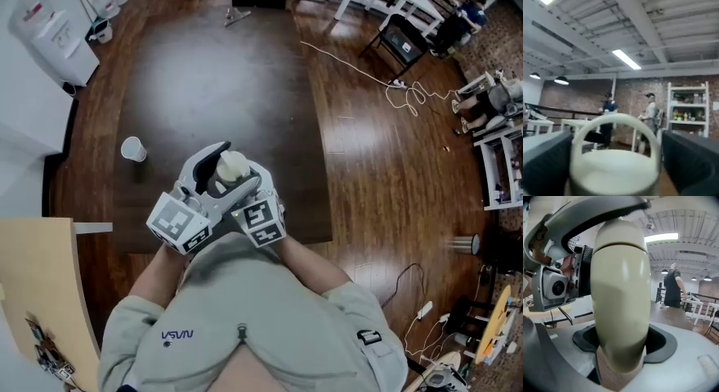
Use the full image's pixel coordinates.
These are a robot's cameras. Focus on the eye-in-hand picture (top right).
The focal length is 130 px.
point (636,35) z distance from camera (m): 2.94
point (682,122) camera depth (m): 3.13
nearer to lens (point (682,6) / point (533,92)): point (682,6)
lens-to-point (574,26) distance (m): 2.79
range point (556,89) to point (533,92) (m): 1.05
